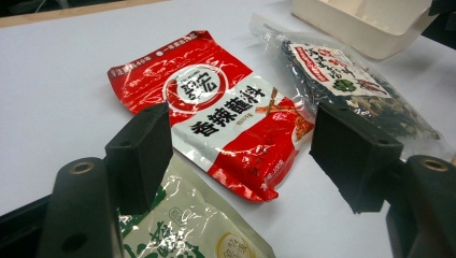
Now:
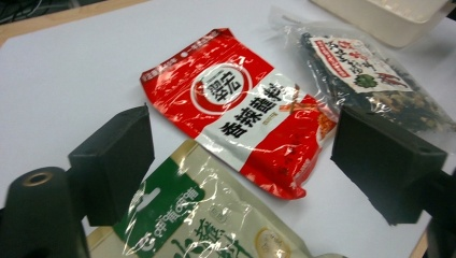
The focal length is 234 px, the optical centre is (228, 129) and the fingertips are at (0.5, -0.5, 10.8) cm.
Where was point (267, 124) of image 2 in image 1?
[241, 124]
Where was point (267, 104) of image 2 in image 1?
[243, 106]
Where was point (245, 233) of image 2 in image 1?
[207, 238]
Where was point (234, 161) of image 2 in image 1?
[203, 161]
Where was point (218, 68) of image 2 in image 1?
[195, 68]
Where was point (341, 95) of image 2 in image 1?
[319, 97]
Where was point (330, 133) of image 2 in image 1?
[307, 135]
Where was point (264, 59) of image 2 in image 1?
[242, 62]
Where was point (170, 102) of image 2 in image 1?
[140, 99]
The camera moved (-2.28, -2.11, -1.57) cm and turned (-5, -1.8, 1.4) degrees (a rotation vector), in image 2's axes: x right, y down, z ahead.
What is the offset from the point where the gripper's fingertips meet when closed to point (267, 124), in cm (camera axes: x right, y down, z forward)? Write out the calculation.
In image 1: (241, 124)
Lens distortion: small
With the camera's turn undone = (241, 124) rotated by (5, 1.8, -1.4) degrees = (248, 103)
Parallax in y = 103 − 124 = -21 px
Pixels from centre = 103 − 129 = -26 px
Depth = (focal length × move down − pixels from centre × move ahead) / parallax = (234 × (-2.11) − (-26) × (-1.57)) / (-21) = (-493.74 − 40.82) / (-21) = -534.56 / (-21) = 25.5 cm
Right of the camera = (x − centre x) × depth / focal length = (267 − 228) × 25.5 / 234 = 4.2 cm
Down from the camera = (y − centre y) × depth / focal length = (124 − 129) × 25.5 / 234 = -0.5 cm
Offset = (right, down, depth) − fingertips = (4.2, -0.5, 25.5) − (0.5, -0.5, 10.8) = (3.7, 0.0, 14.7) cm
If I closed now, would that point be between the fingertips? no
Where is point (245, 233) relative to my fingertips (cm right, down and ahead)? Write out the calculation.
In image 1: (207, 238)
Lens distortion: small
With the camera's turn undone = (207, 238) rotated by (5, 1.8, -1.4) degrees = (217, 214)
Parallax in x = 217 − 245 = -28 px
Pixels from centre = 217 − 228 = -11 px
Depth = (focal length × move right − pixels from centre × move ahead) / parallax = (234 × (-2.28) − (-11) × (-1.57)) / (-28) = (-533.52 − 17.27) / (-28) = -550.79 / (-28) = 19.7 cm
Right of the camera = (x − centre x) × depth / focal length = (245 − 228) × 19.7 / 234 = 1.4 cm
Down from the camera = (y − centre y) × depth / focal length = (233 − 129) × 19.7 / 234 = 8.8 cm
Offset = (right, down, depth) − fingertips = (1.4, 8.8, 19.7) − (0.5, -0.5, 10.8) = (0.9, 9.3, 8.9) cm
If I closed now, would that point be between the fingertips? no
